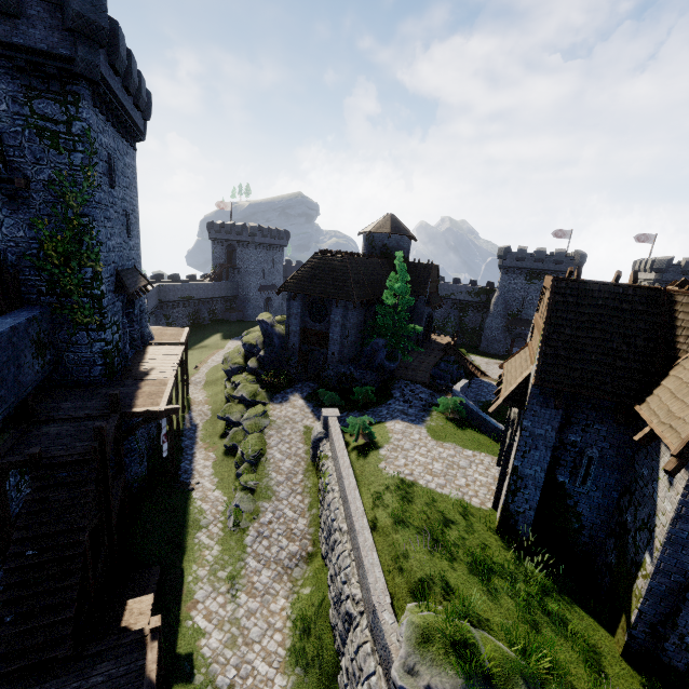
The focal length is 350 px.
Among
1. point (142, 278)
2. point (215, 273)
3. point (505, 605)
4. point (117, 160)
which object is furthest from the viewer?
point (215, 273)

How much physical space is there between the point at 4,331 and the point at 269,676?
1493 cm

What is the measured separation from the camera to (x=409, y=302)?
27.5 m

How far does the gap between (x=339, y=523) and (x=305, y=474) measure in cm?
605

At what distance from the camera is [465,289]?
199ft

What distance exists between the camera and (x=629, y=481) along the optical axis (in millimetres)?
10233

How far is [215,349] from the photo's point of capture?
46384 mm

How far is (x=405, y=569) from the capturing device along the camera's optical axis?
10.7 metres

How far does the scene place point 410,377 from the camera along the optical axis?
28171 mm

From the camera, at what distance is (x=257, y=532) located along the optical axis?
16445 millimetres

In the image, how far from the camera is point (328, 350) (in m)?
28.0

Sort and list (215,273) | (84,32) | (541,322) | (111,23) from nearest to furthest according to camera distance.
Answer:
(541,322), (84,32), (111,23), (215,273)

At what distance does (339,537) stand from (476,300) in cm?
5435

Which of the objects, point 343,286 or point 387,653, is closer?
point 387,653

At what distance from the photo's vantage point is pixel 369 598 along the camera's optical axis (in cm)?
1002

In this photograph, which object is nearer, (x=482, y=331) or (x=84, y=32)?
(x=84, y=32)

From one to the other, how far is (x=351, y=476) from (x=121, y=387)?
41.3 feet

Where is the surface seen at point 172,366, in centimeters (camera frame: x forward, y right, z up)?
(2160, -1075, -137)

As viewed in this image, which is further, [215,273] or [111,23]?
[215,273]

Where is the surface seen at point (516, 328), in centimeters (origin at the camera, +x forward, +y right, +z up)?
(5589, 2789, 257)

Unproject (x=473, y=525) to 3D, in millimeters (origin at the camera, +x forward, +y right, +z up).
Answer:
(12752, 4767, -6666)

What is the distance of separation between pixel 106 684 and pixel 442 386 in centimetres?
2429

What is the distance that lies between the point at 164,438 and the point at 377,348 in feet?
51.4
